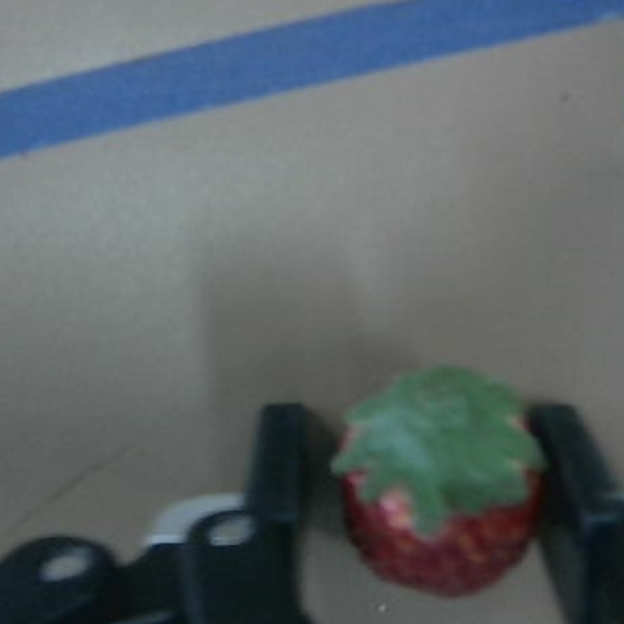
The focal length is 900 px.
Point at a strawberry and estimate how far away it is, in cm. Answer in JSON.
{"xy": [438, 465], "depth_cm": 12.8}
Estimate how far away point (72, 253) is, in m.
0.14
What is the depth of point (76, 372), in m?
0.15
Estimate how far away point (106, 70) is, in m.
0.14
